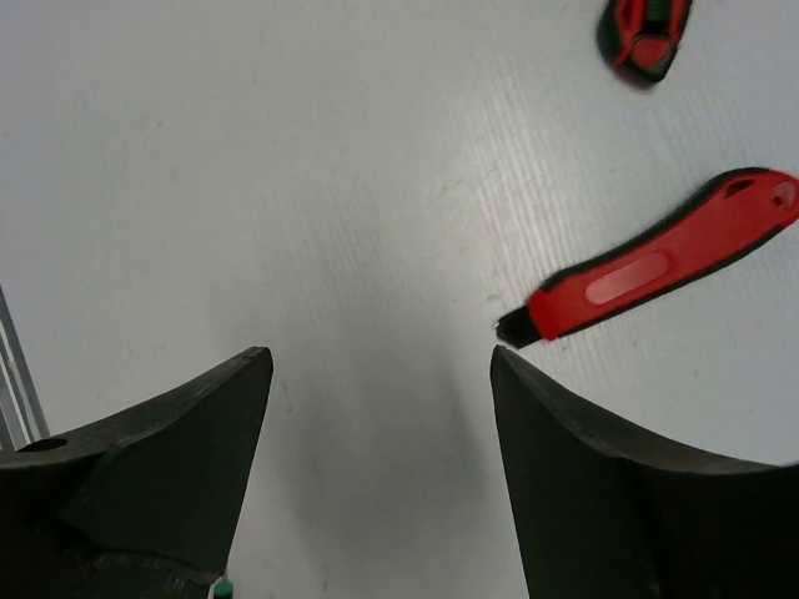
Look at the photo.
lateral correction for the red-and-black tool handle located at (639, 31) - right
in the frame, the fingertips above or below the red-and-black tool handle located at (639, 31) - below
